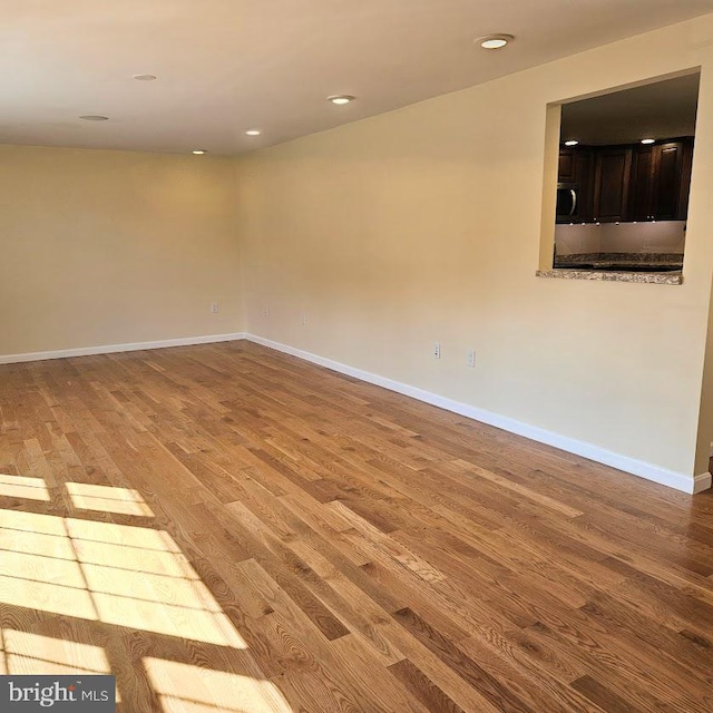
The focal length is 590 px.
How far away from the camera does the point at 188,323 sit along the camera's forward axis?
24.4ft

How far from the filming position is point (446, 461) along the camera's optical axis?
3.53m

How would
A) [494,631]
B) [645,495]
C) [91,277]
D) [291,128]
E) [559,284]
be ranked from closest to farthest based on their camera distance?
[494,631] < [645,495] < [559,284] < [291,128] < [91,277]

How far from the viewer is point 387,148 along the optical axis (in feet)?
15.9

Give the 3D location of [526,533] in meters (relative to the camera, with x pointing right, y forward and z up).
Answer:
(0.77, 2.68, -0.80)

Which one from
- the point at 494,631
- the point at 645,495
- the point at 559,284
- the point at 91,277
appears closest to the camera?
the point at 494,631

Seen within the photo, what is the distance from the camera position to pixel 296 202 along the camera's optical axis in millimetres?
6223

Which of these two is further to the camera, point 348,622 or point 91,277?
point 91,277

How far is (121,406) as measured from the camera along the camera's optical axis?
477 centimetres

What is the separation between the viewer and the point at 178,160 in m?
7.02

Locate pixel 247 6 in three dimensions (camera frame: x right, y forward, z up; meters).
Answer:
(-0.46, 2.51, 1.48)

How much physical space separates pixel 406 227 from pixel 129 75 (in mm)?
2231

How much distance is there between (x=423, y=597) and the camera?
86.9 inches

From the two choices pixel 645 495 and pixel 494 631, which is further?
pixel 645 495

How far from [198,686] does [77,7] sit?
2.63 metres

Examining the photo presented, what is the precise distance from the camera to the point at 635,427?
3.29 metres

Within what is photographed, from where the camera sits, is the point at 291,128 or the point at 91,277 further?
the point at 91,277

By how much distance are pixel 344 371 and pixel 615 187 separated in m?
3.33

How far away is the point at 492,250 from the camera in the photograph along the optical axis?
13.2ft

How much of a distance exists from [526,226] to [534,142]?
507 mm

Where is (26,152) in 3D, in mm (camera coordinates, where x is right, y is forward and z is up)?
(-3434, 6172, 2125)

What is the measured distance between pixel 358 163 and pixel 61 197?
3.42 meters

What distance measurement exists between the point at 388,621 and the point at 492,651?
37cm
